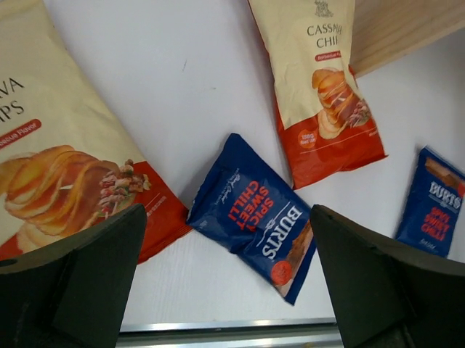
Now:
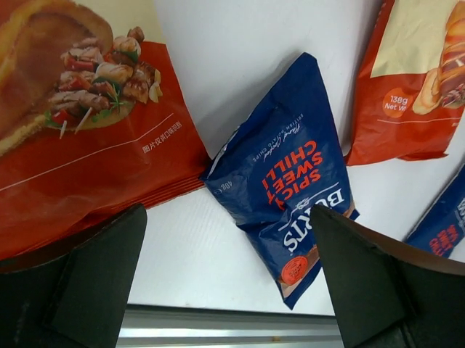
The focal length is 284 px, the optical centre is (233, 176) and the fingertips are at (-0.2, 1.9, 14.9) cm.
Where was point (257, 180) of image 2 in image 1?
[224, 216]
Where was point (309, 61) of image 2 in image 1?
[235, 137]
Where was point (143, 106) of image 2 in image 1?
[141, 193]
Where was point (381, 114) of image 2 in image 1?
[301, 148]
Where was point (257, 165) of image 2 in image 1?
[220, 206]
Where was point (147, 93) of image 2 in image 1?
[142, 187]
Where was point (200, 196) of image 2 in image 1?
[197, 238]
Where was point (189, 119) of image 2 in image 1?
[171, 193]
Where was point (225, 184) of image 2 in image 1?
[202, 223]
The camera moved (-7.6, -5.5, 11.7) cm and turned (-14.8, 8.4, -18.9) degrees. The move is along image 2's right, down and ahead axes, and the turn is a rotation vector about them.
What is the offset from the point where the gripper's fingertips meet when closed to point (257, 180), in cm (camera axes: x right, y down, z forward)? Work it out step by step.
In image 1: (224, 216)
Lens distortion: small
With the camera's turn undone = (224, 216) rotated by (14.8, -8.4, 18.9) degrees = (182, 131)
Disparity in x = 182 − 257 = -75 px
Pixels from centre = 182 − 233 = -51 px
Depth = (focal length × move right − pixels from centre × move ahead) / disparity = (284 × (-7.6) − (-51) × 11.7) / (-75) = (-2158.4 − (-596.7)) / (-75) = -1561.7 / (-75) = 20.8 cm
Right of the camera = (x − centre x) × depth / focal length = (257 − 233) × 20.8 / 284 = 1.8 cm
Down from the camera = (y − centre y) × depth / focal length = (180 − 176) × 20.8 / 284 = 0.3 cm
From the fingertips = (right, down, depth) − fingertips = (1.8, 0.3, 20.8) − (-0.2, 1.9, 14.9) = (2.0, -1.6, 5.9) cm
Between the fingers? no
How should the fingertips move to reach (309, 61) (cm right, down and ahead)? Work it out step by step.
In image 1: (235, 137)
Lens distortion: small
With the camera's turn undone = (235, 137) rotated by (14.8, -8.4, 18.9) degrees = (219, 54)
Disparity in x = 219 − 309 = -90 px
Pixels from centre = 219 − 233 = -14 px
Depth = (focal length × move right − pixels from centre × move ahead) / disparity = (284 × (-7.6) − (-14) × 11.7) / (-90) = (-2158.4 − (-163.8)) / (-90) = -1994.6 / (-90) = 22.2 cm
Right of the camera = (x − centre x) × depth / focal length = (309 − 233) × 22.2 / 284 = 5.9 cm
Down from the camera = (y − centre y) × depth / focal length = (61 − 176) × 22.2 / 284 = -9.0 cm
From the fingertips = (right, down, depth) − fingertips = (5.9, -9.0, 22.2) − (-0.2, 1.9, 14.9) = (6.1, -10.9, 7.3) cm
Between the fingers? no
